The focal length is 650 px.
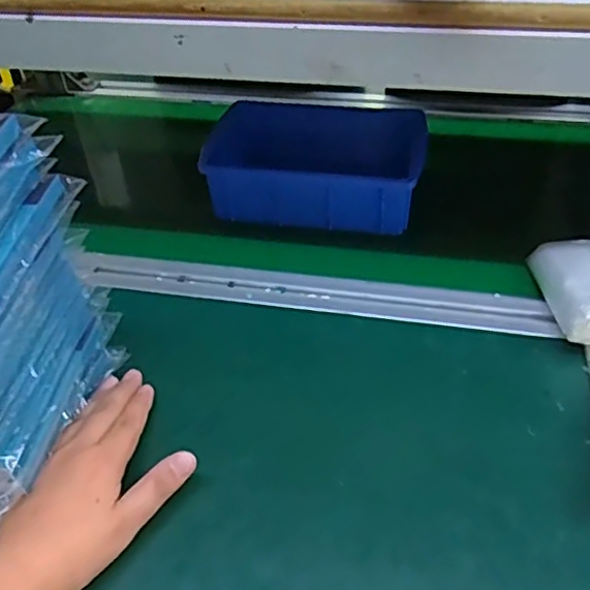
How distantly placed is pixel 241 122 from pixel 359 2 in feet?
0.85

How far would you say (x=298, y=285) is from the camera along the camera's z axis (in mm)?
555

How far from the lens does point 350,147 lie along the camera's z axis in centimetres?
65.0

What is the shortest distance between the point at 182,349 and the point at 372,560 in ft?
0.70

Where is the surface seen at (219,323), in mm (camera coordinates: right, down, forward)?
(-61, 23, 520)

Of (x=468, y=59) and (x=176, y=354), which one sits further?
(x=176, y=354)

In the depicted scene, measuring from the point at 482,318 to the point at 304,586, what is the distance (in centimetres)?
25.1

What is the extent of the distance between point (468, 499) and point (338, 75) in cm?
28.5

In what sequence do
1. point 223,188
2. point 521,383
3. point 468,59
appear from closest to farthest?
point 468,59 < point 521,383 < point 223,188

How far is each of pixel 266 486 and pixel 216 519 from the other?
3.6cm

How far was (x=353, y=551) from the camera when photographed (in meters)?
0.38

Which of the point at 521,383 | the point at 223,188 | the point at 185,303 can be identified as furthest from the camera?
the point at 223,188

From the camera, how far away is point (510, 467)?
16.41 inches

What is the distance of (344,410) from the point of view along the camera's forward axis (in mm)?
450

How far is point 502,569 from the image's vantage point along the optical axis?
0.37 metres

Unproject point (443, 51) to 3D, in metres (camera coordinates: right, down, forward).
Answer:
(0.092, -0.150, 0.398)

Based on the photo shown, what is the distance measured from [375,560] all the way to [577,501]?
0.13 metres

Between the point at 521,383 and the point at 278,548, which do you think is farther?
the point at 521,383

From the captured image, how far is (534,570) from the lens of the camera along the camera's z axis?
1.196ft

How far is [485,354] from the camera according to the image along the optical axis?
47.9cm

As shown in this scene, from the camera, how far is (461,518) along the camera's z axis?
390 mm

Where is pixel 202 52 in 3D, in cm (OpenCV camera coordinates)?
(-6.3, -16.4, 43.7)

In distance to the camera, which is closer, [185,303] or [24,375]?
[24,375]
